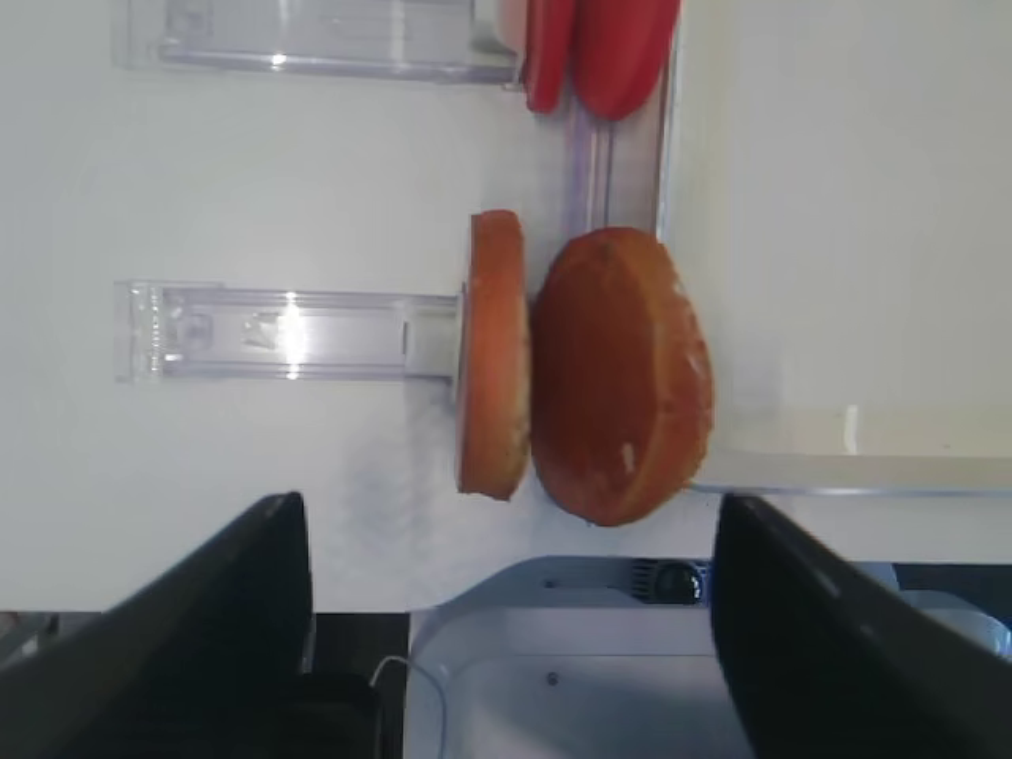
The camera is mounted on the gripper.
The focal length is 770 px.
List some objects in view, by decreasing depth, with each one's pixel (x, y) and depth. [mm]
- white tray: [524, 682], 540 mm
- white tray: [838, 193], 312 mm
- clear plastic holder: [165, 329], 296 mm
- clear plastic holder: [411, 40], 294 mm
- red plastic object: [620, 52], 232 mm
- red plastic object: [551, 22], 230 mm
- orange bread bun: [622, 396], 229 mm
- orange bread bun: [495, 367], 207 mm

